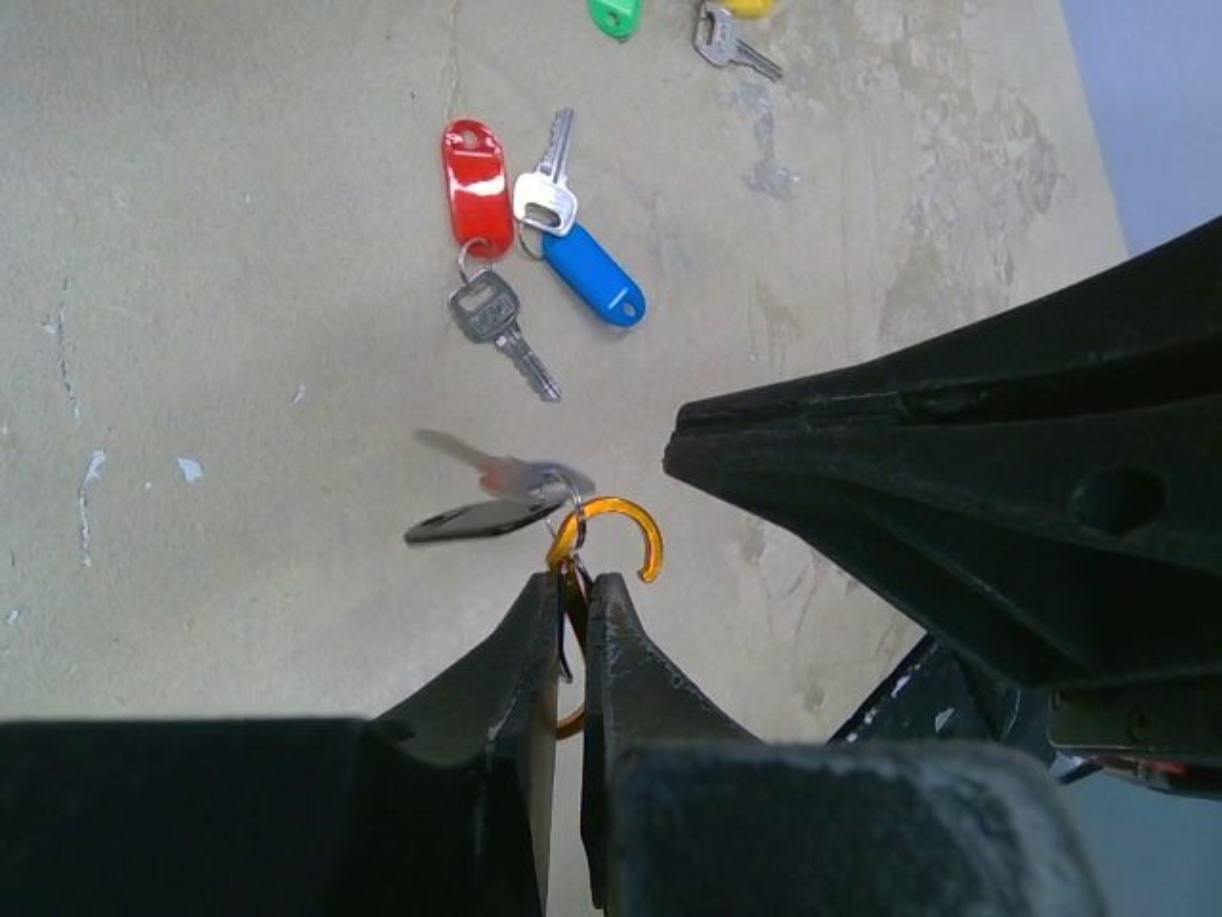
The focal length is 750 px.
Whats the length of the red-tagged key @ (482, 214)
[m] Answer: ~0.048m.
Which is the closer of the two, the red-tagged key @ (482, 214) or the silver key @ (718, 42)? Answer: The red-tagged key.
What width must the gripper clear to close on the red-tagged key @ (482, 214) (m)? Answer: ~0.021m.
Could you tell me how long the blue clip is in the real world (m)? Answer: ~0.043m.
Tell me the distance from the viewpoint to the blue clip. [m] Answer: ~0.275m.
